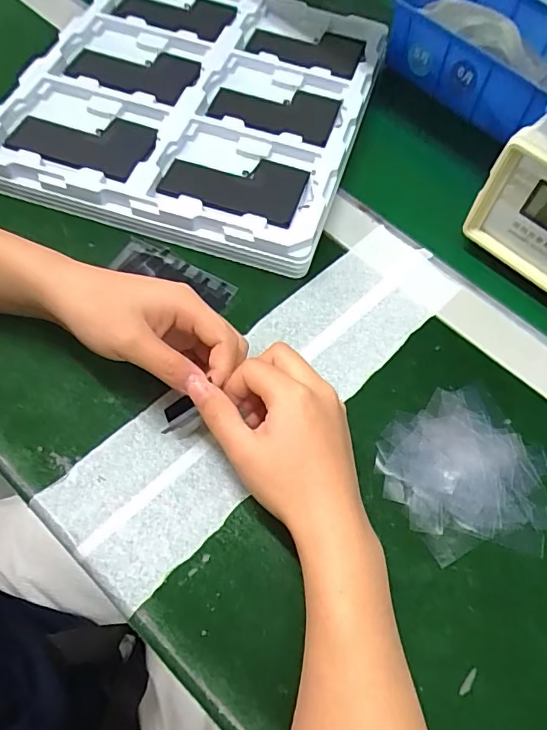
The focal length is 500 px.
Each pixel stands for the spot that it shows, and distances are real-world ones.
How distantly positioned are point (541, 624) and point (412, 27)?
550 millimetres

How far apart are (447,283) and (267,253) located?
0.150 m

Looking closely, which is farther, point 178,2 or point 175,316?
point 178,2

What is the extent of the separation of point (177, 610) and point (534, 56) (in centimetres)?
64.0

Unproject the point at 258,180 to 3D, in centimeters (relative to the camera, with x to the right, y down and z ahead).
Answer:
(-1.2, -15.2, 42.7)

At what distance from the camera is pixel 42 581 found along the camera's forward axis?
0.406m

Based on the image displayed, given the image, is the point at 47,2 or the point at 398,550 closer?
the point at 398,550

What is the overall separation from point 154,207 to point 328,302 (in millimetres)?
150

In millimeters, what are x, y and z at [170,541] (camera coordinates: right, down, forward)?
(-61, 106, 295)

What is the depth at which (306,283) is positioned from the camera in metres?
0.402

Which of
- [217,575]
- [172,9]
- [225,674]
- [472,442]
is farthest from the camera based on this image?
[172,9]

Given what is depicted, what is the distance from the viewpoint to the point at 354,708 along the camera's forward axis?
0.211m

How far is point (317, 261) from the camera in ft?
1.378

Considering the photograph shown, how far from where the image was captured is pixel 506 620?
11.21 inches

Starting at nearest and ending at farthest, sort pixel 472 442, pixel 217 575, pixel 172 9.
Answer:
pixel 217 575, pixel 472 442, pixel 172 9

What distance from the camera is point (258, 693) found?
25.9 cm

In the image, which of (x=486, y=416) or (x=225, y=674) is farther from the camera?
(x=486, y=416)

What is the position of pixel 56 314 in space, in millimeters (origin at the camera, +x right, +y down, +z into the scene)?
(-124, -29, 293)

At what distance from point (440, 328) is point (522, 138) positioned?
0.141 metres

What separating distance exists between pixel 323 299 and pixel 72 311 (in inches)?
7.45

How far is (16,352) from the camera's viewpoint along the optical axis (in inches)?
13.94

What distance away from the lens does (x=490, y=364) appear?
37.7 cm

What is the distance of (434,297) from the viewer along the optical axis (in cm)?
40.1
